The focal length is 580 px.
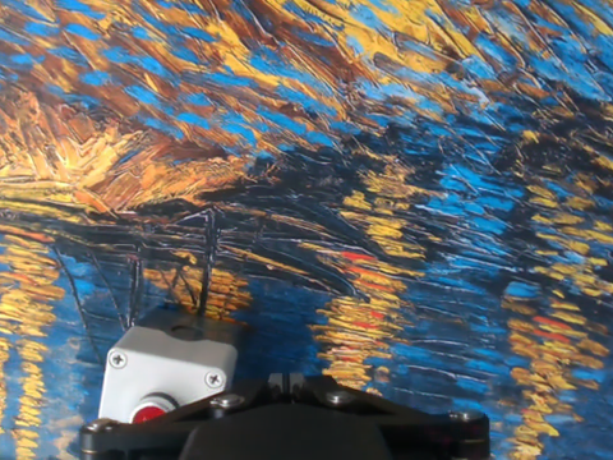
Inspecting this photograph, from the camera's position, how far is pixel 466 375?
434mm

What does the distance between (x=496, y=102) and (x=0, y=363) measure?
41.7 cm

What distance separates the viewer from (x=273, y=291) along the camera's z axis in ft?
1.407

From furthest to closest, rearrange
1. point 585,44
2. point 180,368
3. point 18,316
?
point 18,316 → point 585,44 → point 180,368

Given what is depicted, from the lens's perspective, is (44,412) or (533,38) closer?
(533,38)

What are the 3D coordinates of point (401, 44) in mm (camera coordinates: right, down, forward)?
(65, -126, 394)

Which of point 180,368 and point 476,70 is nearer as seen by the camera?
point 180,368

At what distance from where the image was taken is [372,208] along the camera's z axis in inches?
16.32

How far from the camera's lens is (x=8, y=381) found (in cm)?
45.0

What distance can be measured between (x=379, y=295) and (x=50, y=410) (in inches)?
10.74

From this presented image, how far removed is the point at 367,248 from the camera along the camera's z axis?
420mm

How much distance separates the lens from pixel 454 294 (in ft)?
1.390

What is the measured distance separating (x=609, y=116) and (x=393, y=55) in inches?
5.99

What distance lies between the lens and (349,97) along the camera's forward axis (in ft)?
1.319

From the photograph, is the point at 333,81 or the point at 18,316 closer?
the point at 333,81

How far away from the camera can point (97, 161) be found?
0.415 metres

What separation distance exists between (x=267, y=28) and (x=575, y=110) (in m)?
0.217

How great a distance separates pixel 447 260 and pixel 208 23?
236mm

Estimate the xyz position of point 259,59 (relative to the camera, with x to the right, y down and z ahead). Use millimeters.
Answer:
(-32, -118, 398)

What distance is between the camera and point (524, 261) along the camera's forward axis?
0.417 meters

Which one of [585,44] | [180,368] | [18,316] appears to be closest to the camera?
[180,368]

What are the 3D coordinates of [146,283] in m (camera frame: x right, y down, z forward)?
(-0.120, 0.040, 0.431)

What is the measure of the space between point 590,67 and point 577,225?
10.8cm
